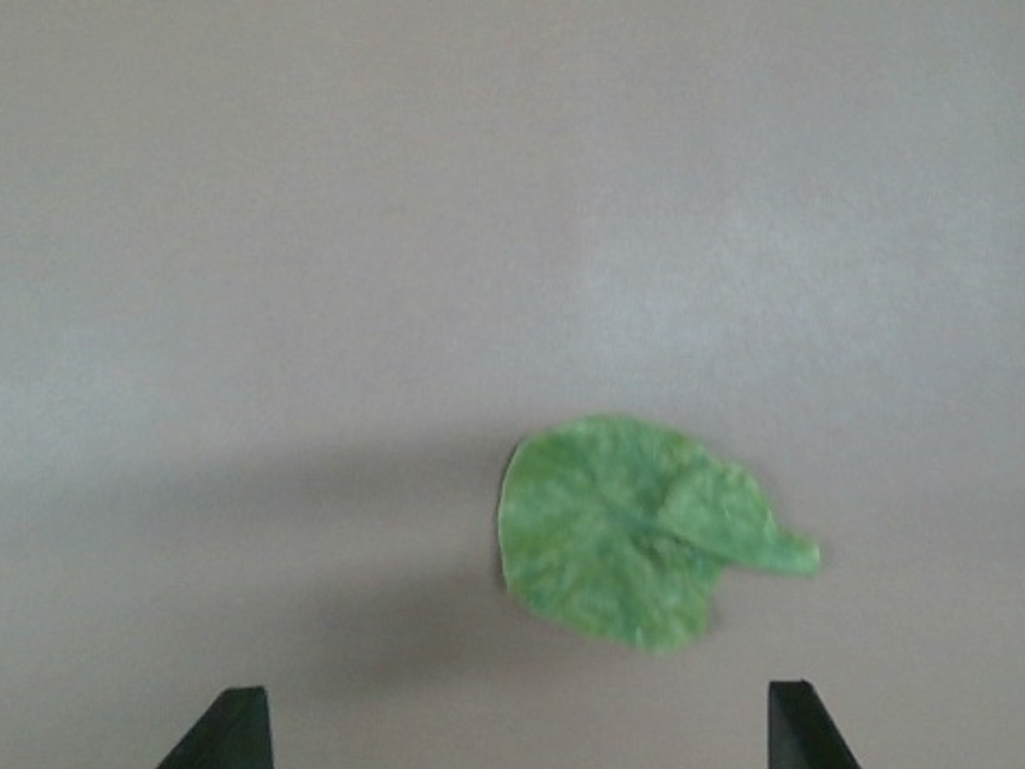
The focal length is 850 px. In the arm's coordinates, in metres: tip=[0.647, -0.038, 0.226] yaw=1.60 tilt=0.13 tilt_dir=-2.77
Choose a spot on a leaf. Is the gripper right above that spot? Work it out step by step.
Leaf: at (623, 521)
Where the gripper would land: (572, 521)
Offset right in the image ≈ 0.024 m
Offset up in the image ≈ 0.000 m
Image right, in the arm's axes = (cos(yaw), sin(yaw)) = (cos(1.60), sin(1.60)) = (-0.029, 1.000)
Image up, in the arm's axes = (-sin(yaw), cos(yaw)) = (-1.000, -0.029)
Move = offset right × image right + offset up × image up = 0.024 × (-0.029, 1.000) + 0.000 × (-1.000, -0.029) = (-0.001, 0.024) m
Target = tip + move = (0.647, -0.038) + (-0.001, 0.024) = (0.646, -0.014) m
Length of the move = √((-0.001)² + 0.024²) = 0.024 m
Lined up (within 0.02 m)? 0.024 ≥ 0.02, so no
